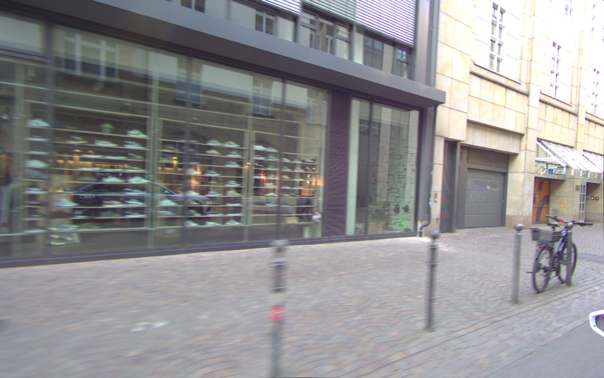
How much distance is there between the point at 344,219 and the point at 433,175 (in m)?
3.86

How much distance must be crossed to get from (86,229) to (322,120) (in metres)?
5.39

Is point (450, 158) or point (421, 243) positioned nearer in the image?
point (421, 243)

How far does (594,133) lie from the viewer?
694 inches

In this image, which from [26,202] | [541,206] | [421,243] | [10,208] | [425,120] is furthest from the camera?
[541,206]

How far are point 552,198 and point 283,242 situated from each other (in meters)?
16.6

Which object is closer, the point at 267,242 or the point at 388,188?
the point at 267,242

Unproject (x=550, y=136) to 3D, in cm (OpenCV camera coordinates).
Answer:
(1161, -246, 1461)

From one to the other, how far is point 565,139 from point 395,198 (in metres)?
11.7

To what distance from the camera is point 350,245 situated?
747cm

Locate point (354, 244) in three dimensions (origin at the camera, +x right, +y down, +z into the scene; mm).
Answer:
(1218, 1252, 7552)

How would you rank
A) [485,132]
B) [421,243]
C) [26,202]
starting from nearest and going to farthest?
[26,202]
[421,243]
[485,132]

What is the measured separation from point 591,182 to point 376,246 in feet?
65.4

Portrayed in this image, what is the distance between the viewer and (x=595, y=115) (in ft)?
59.3

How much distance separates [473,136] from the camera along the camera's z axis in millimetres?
11584

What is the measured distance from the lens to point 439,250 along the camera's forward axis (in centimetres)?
741

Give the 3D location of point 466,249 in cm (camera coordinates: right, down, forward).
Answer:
(407, 139, 779)

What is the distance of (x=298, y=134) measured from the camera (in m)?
8.68

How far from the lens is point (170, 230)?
23.6ft

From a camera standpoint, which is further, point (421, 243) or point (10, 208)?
point (421, 243)

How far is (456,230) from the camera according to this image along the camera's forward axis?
11.0 metres

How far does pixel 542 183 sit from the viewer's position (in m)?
16.7

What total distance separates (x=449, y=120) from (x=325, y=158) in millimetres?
5211
